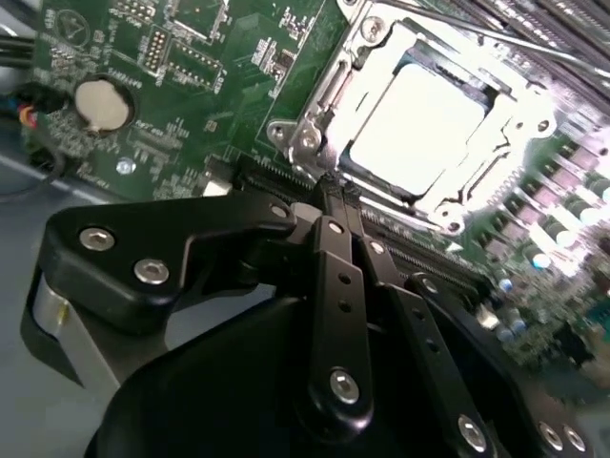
The z-distance from the camera to the thin metal lever seen at [477, 31] is 136 millimeters.
The camera sees the spot at pixel [418, 163] at a depth of 156 millimeters.
The estimated depth of the cover seen at [467, 186] from the camera is 164 millimeters.
The range from the camera to the round coin battery seen at [100, 106] is 147 millimeters.
Comparing the spot at pixel [121, 367] with the spot at pixel [461, 154], the nearer to the camera is the spot at pixel [121, 367].
Depth comparison of the spot at pixel [78, 49] and the spot at pixel [557, 252]: the farther is the spot at pixel [557, 252].
The camera depth at the cpu seen at [416, 127] is 148 millimeters.
